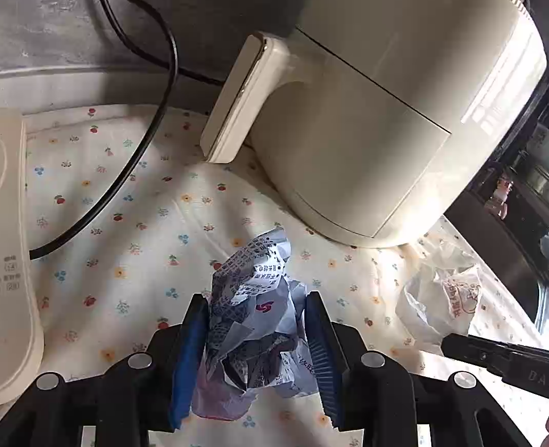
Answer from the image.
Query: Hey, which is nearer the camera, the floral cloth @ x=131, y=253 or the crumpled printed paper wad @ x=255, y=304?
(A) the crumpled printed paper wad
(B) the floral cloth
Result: A
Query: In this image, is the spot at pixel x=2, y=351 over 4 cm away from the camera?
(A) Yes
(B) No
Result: A
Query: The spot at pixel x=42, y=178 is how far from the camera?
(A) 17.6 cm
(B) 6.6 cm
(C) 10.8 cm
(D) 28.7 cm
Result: A
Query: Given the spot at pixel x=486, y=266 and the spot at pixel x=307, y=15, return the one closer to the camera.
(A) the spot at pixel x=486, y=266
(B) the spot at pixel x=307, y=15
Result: B
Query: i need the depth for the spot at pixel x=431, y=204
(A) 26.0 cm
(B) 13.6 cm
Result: A
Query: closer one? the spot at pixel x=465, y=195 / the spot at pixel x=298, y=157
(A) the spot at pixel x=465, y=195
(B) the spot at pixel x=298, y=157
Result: B
